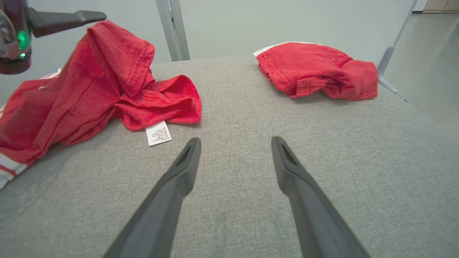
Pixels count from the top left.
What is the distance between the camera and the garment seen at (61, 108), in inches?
7.0 inches
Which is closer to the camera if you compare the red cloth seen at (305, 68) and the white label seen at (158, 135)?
the white label
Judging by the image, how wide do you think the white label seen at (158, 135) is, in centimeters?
2.6 centimeters
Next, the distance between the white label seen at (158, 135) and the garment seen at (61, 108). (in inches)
3.9 inches
